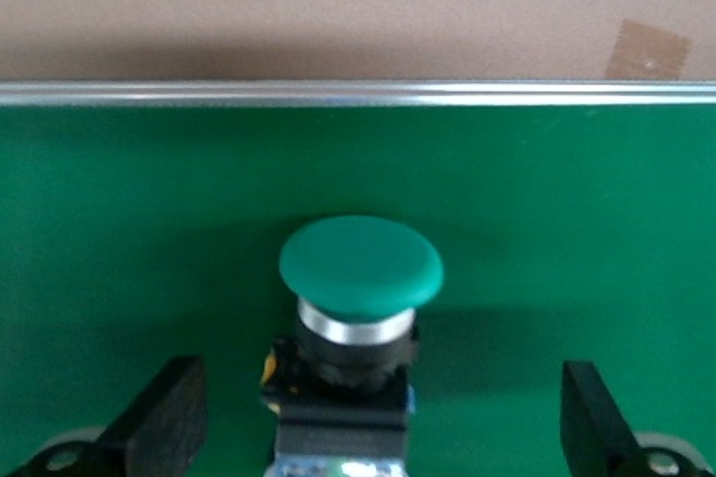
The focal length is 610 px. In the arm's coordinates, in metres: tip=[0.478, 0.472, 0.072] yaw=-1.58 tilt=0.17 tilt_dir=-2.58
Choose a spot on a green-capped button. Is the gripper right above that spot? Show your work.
Green-capped button: at (354, 359)
Going straight down, the gripper lands at: (388, 377)
Gap right in the image: about -0.008 m
Gap up in the image: about 0.018 m
Image right, in the arm's axes = (cos(yaw), sin(yaw)) = (cos(-1.58), sin(-1.58)) = (-0.009, -1.000)
Image up, in the arm's axes = (-sin(yaw), cos(yaw)) = (1.000, -0.009)
Move = gap right * image right + gap up * image up = -0.008 * (-0.009, -1.000) + 0.018 * (1.000, -0.009) = (0.018, 0.008) m
Goal = tip + move = (0.478, 0.472) + (0.018, 0.008) = (0.496, 0.480) m
Length of the move = sqrt(0.018^2 + 0.008^2) = 0.01970 m
Lined up (within 0.02 m)? 0.01970 < 0.02, so yes
